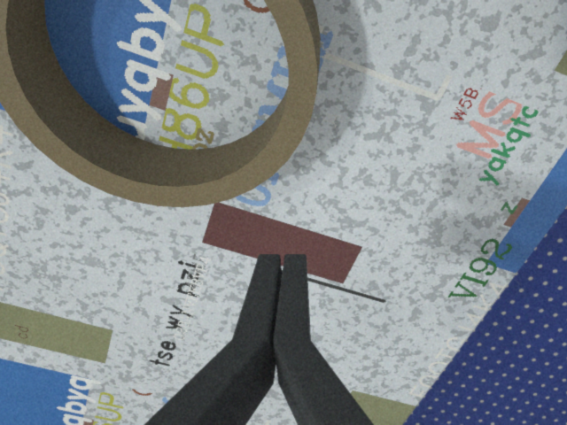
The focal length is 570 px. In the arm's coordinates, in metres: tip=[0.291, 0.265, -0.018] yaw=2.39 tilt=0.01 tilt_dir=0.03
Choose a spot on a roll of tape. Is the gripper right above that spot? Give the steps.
Roll of tape: pixel (120, 152)
Where the gripper would land: (305, 116)
Error right in the picture ≈ -0.060 m
Error up in the picture ≈ -0.006 m
Picture right, in the arm's axes = (cos(yaw), sin(yaw)) = (cos(2.39), sin(2.39)) = (-0.731, 0.683)
Picture up, in the arm's axes = (-sin(yaw), cos(yaw)) = (-0.683, -0.731)
Move = error right × picture right + error up × picture up = -0.060 × (-0.731, 0.683) + (-0.006) × (-0.683, -0.731) = (0.048, -0.037) m
New position = tip + move = (0.291, 0.265) + (0.048, -0.037) = (0.339, 0.228) m
Length of the move = √(0.048² + (-0.037)²) = 0.061 m
Lined up (within 0.02 m)? 0.061 ≥ 0.02, so no
